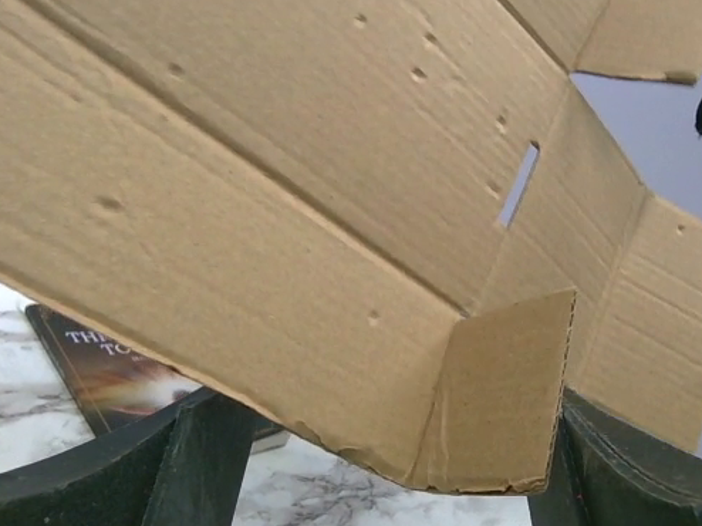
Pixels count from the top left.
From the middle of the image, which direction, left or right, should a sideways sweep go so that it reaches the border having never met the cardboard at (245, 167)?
right
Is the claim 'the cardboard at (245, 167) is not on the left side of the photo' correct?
no
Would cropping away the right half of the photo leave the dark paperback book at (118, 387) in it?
yes
